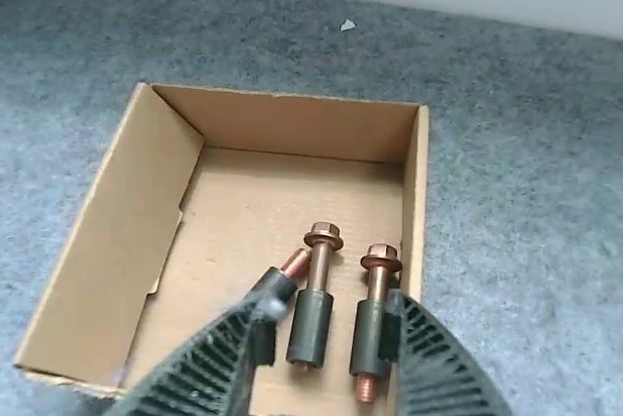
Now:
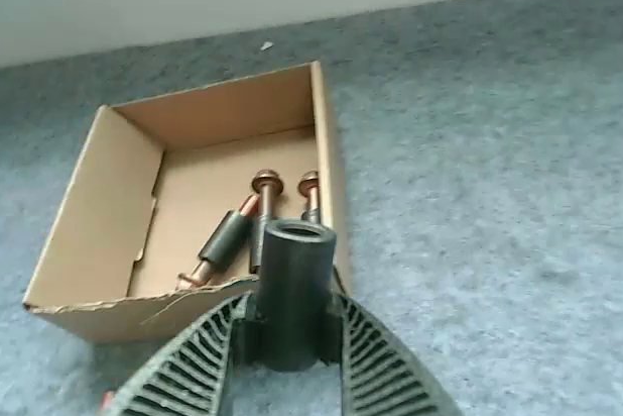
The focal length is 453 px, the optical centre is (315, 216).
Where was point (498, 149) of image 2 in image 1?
[601, 271]
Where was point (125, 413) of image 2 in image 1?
on the gripper
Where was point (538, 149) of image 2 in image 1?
out of view
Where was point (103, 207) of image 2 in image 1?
[124, 224]
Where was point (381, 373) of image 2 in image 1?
on the gripper
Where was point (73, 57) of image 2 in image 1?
out of view
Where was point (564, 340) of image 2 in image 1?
out of view
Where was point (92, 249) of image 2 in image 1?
[104, 283]
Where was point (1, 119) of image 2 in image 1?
[7, 24]
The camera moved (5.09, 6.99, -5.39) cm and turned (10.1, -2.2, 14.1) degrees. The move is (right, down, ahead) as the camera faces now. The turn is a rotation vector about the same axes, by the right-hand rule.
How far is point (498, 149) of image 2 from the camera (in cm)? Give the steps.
Same point in image 1: (601, 271)
Lens distortion: small
Without the rotation = (601, 271) rotated by (-10.1, 2.2, -14.1) degrees = (648, 278)
Parallax in x = 648 − 498 = 150 px
Pixels from centre = 648 − 315 = 333 px
Depth = (focal length × move right − pixels from centre × move ahead) ÷ parallax = (453 × 5.09 − 333 × (-5.39)) ÷ 150 = (2305.77 − (-1794.87)) ÷ 150 = 4100.64 ÷ 150 = 27.3 cm
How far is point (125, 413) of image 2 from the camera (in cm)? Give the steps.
Same point in image 1: it moves with the camera, so can't triangulate
Estimated depth ≈ 8.0 cm
